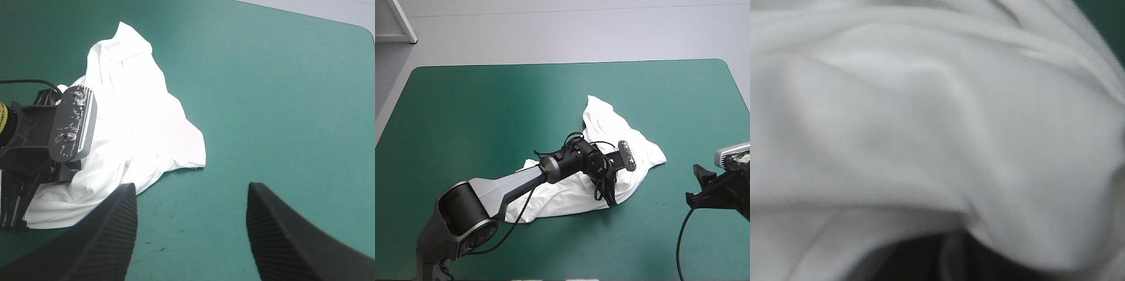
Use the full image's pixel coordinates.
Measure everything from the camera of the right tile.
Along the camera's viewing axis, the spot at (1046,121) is 0.10 m out.
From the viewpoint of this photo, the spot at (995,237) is 0.10 m away.
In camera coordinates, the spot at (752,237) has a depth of 0.10 m.
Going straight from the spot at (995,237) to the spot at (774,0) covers 0.07 m.
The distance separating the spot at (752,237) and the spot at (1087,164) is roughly 0.07 m.
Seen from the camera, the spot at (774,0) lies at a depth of 0.10 m.
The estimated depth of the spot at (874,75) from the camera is 0.10 m.
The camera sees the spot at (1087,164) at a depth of 0.10 m.
